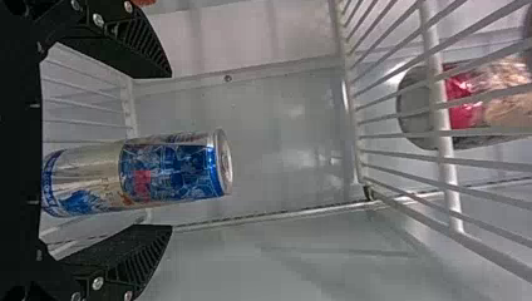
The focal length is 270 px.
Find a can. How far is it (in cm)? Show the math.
Position in the image: (163, 169)
Opposite edges: (131, 139), (140, 207)
Apparent size = √((140 - 131)² + (207 - 139)²) = 69 px
True size ≈ 5.1 cm
Depth = focal length × true size / apparent size = 270 × 5.1 / 69 = 20.0 cm
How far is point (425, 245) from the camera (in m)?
0.20
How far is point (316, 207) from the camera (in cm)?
33.0
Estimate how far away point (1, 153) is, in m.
0.07
